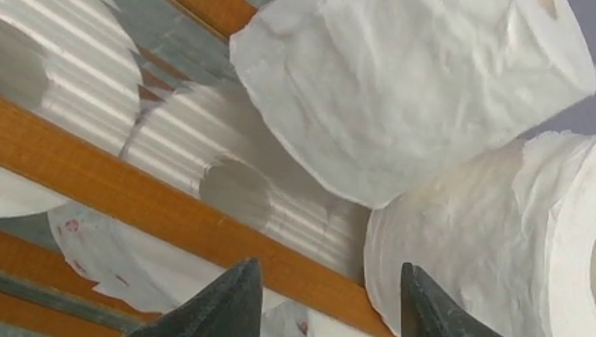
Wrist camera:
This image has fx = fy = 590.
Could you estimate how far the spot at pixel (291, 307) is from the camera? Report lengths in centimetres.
Approximately 31.9 centimetres

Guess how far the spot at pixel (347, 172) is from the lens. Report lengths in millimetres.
Approximately 232 millimetres

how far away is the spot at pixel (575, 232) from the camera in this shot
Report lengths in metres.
Approximately 0.222 metres

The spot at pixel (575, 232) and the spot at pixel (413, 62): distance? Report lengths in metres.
Approximately 0.097 metres

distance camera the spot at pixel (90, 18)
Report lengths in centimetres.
Approximately 23.9 centimetres

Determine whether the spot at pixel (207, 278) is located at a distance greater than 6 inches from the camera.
Yes

